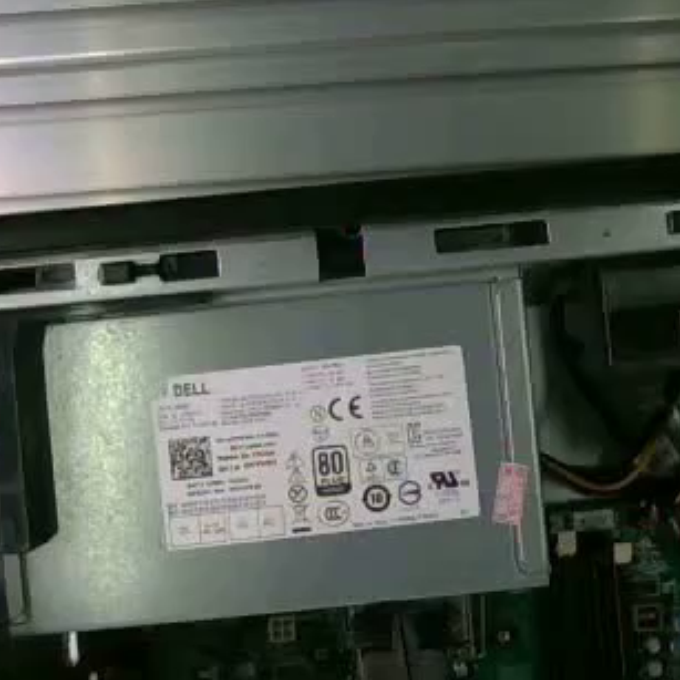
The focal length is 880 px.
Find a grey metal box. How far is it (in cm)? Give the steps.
Position in the image: (107, 572)
Endpoints: (53, 472), (531, 428)
Size in the image = sqrt((531 - 53)^2 + (472 - 428)^2) = 480 px
Physical size ≈ 11.7 cm
Distance = focal length * physical size / size in the image = 880 * 11.7 / 480 = 21.4 cm
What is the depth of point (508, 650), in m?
0.351
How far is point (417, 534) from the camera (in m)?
0.214
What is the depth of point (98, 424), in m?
0.213
